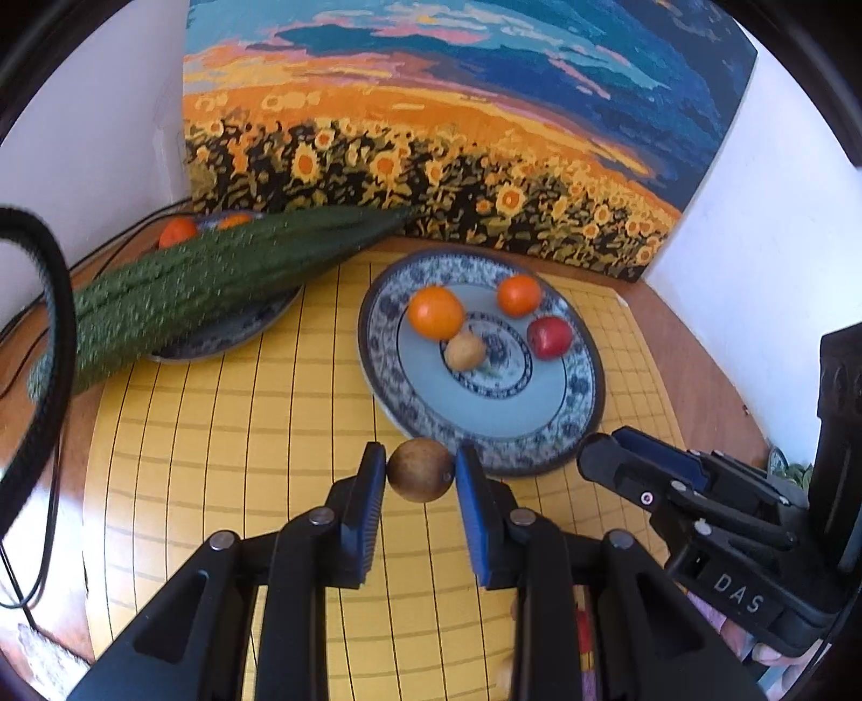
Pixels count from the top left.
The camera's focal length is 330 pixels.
Operator: how wide the round brown fruit at (x=420, y=468) is (mm)?
Robot: 24
Operator: How far away does the round brown fruit at (x=420, y=468) sit from the point where this was shot (mm)?
Robot: 114
Operator: Which one is more distant from the lens: the yellow grid board at (x=241, y=441) or the blue-patterned plate at (x=525, y=410)?
Robot: blue-patterned plate
